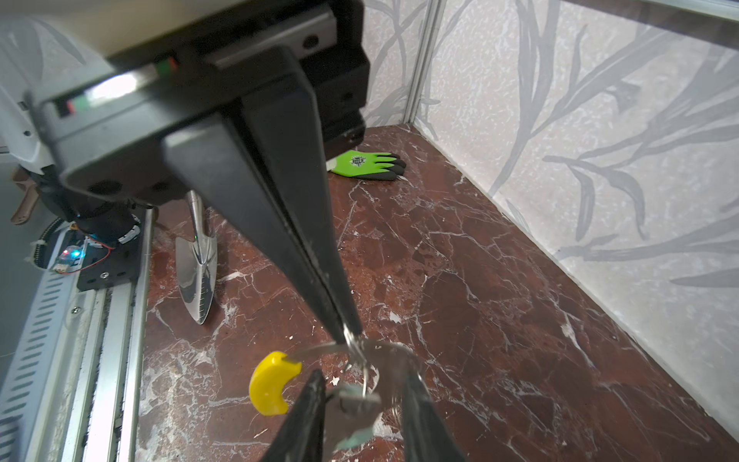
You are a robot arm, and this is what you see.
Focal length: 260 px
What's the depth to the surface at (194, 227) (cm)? 45.8 cm
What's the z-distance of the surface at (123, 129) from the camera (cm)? 7.0 cm
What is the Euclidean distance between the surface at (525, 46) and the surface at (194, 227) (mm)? 728 mm
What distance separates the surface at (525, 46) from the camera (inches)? 21.0 in
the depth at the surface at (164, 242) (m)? 0.447 m
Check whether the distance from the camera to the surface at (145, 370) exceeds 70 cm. No
